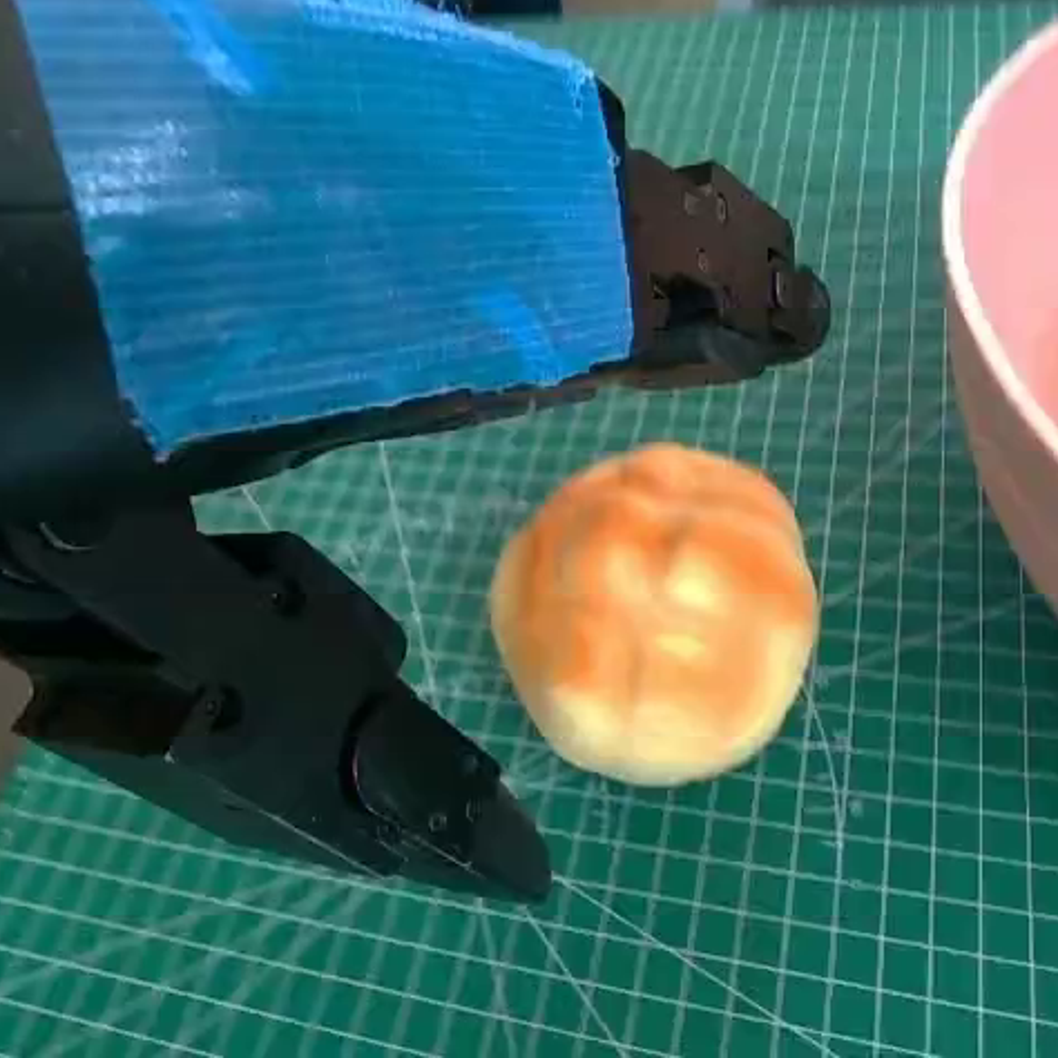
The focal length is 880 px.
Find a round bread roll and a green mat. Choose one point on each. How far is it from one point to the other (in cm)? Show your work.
Round bread roll: at (657, 612), depth ~ 17.5 cm
Green mat: at (925, 922), depth ~ 18.0 cm
Difference across the image ~ 8.6 cm
Depth difference = 18.0 - 17.5 = 0.5 cm
Distance = sqrt(difference across the image**2 + depth difference**2) = sqrt(8.6**2 + 0.5**2) = 8.6 cm
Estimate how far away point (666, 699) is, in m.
0.174
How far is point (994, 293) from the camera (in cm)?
16.8
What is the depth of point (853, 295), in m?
0.280
